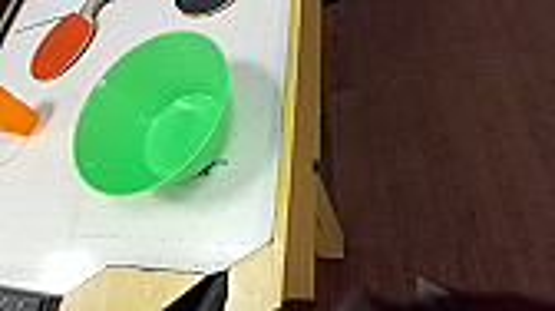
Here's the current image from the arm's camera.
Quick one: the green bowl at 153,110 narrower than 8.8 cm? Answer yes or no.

No.

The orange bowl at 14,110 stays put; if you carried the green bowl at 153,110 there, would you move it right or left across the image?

Left.

